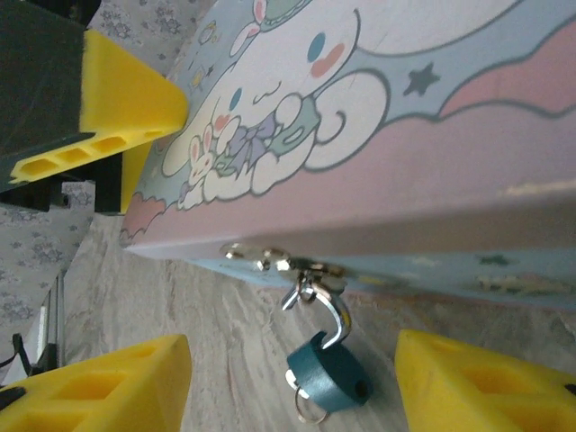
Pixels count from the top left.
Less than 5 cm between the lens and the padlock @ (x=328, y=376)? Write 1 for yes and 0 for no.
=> 0
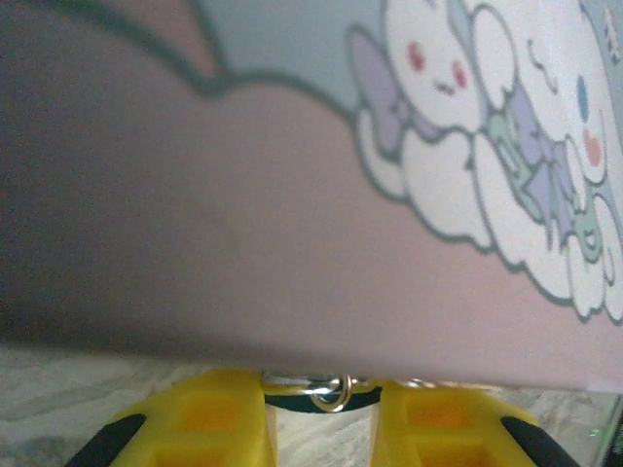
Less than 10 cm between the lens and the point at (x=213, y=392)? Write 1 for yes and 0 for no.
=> 1
